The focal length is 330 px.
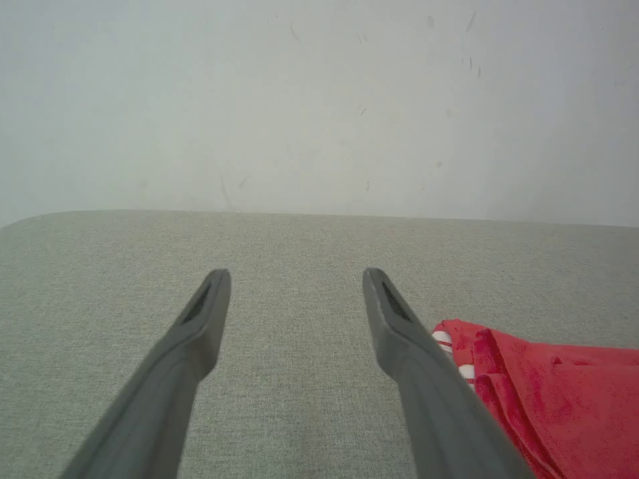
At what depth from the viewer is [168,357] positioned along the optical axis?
7.0cm

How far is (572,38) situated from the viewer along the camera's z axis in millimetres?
486

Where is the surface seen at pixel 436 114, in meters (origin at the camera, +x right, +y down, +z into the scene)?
(0.192, -0.206, 0.538)

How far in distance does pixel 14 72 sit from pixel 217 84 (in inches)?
11.85

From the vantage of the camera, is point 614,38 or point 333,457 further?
point 614,38

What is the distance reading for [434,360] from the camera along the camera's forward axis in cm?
6.8

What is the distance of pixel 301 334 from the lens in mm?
247

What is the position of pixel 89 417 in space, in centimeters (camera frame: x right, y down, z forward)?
(-13.7, 10.7, 18.7)

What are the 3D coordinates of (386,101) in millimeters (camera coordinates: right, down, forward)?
(106, -221, 519)

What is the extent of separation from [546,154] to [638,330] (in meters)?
0.427

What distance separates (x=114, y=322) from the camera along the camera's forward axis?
0.248 meters

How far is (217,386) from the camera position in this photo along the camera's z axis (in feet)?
0.680

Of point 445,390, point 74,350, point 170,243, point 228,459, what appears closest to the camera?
point 445,390

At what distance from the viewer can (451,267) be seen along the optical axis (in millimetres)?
329

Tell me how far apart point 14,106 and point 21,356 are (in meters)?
0.464

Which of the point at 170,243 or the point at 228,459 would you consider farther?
the point at 170,243

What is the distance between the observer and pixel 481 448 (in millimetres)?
53

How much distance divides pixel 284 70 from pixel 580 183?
0.598 meters

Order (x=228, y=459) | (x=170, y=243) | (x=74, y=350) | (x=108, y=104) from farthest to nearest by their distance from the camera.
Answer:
(x=108, y=104), (x=170, y=243), (x=74, y=350), (x=228, y=459)

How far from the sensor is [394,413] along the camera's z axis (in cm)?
20.1

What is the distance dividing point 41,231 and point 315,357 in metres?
0.381

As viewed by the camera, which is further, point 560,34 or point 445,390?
point 560,34

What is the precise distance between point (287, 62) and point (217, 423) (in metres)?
0.468
